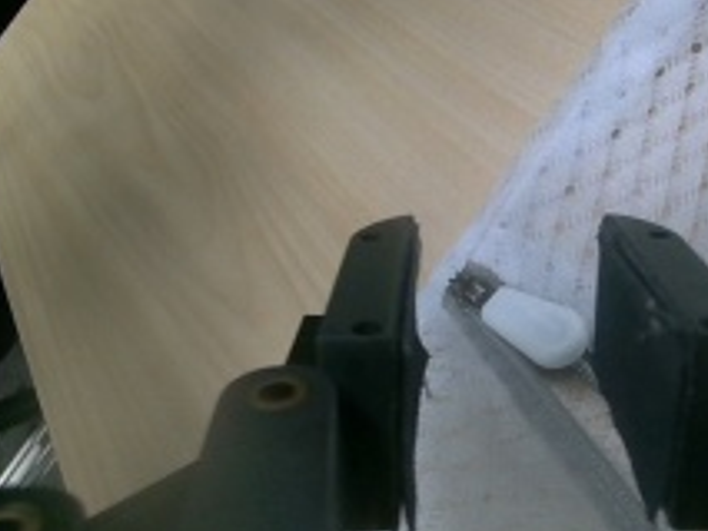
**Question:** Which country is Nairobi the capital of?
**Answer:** Nairobi is the capital of Kenya.

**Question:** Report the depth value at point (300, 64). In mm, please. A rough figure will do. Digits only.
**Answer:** 209

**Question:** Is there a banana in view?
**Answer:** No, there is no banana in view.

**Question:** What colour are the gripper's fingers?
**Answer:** The gripper's fingers are black.

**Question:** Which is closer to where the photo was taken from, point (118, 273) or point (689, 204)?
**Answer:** point (689, 204)

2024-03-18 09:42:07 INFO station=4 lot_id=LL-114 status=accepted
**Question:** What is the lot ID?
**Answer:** The lot ID is LL-114.

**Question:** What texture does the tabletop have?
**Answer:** A fine wood grain.

